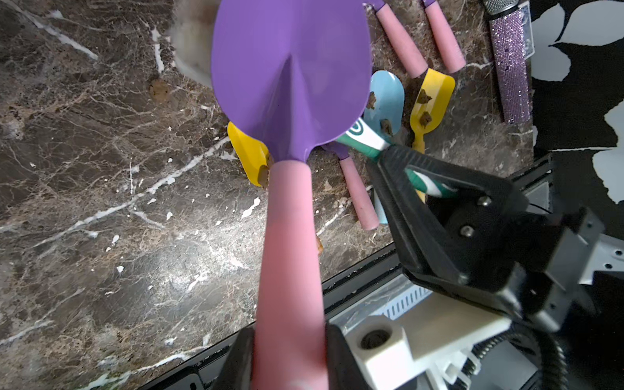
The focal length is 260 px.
(1) What is the distance between the camera and the point at x=126, y=180? In cm, please. Use a full sentence.
Solution: The camera's distance to the point at x=126, y=180 comes out to 24.8 centimeters.
(2) What is the distance between the camera and the point at x=347, y=300? In cm, please. Use a full sentence.
Solution: The camera's distance to the point at x=347, y=300 comes out to 42.3 centimeters.
(3) What is the distance between the camera and the point at x=168, y=112? In cm, please. Use a full sentence.
Solution: The camera's distance to the point at x=168, y=112 comes out to 25.9 centimeters.
(4) What is the distance between the camera and the point at x=120, y=307? In cm, please. Use a full sentence.
Solution: The camera's distance to the point at x=120, y=307 comes out to 26.2 centimeters.
(5) What is the distance between the camera and the point at x=431, y=143? In cm, please. Use a full sentence.
Solution: The camera's distance to the point at x=431, y=143 comes out to 46.6 centimeters.
(6) What is the distance between the camera and the point at x=231, y=326? In cm, please. Use a full sentence.
Solution: The camera's distance to the point at x=231, y=326 comes out to 32.9 centimeters.
(7) Between the point at x=489, y=328 and the point at x=120, y=307, what's the distance? In cm, please. Use a full sentence.
Solution: From the point at x=489, y=328 to the point at x=120, y=307 it is 32.0 centimeters.
